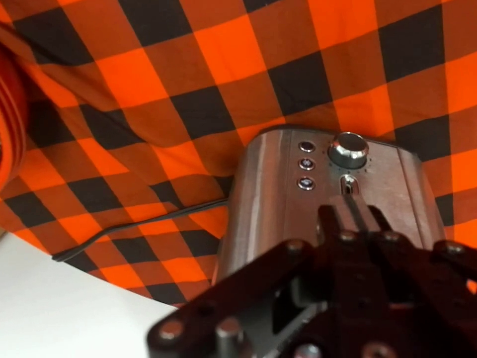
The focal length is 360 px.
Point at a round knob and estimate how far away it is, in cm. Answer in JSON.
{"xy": [350, 147], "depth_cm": 24.0}
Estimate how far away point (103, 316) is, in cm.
66.6
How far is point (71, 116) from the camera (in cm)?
28.8
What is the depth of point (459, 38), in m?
0.237
